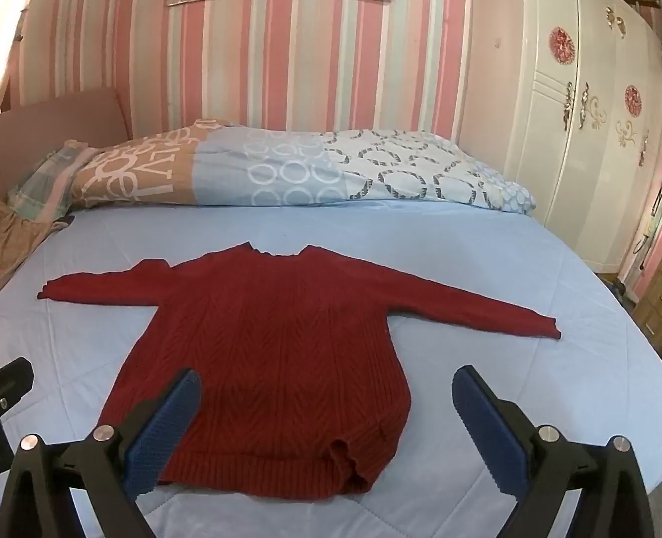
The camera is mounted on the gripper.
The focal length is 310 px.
Of the two, pixel (x=125, y=182) and pixel (x=320, y=309), which is closest to the camera?
pixel (x=320, y=309)
how far is it pixel (x=536, y=397) to pixel (x=125, y=182)
Give it in cm.
126.2
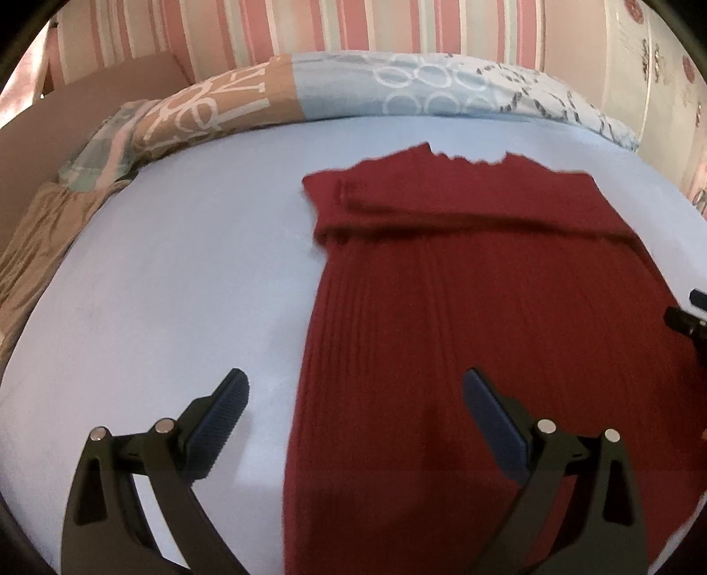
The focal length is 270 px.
Of the two, pixel (x=271, y=242) and pixel (x=510, y=342), which is closest to the camera?
pixel (x=510, y=342)
how far is it pixel (x=510, y=342) to pixel (x=424, y=248)
Give it in cm.
10.4
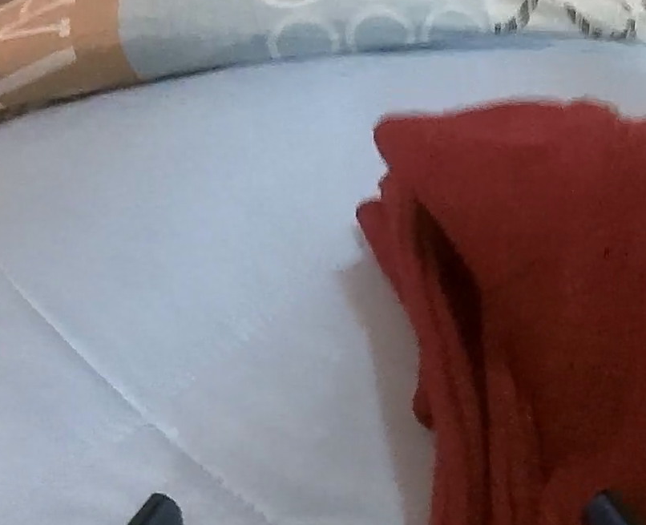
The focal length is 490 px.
Of the two, pixel (x=44, y=1) and pixel (x=413, y=461), which is closest to the camera?
pixel (x=413, y=461)
how far is it pixel (x=556, y=324) to pixel (x=579, y=429)
Give it in cm.
3.2
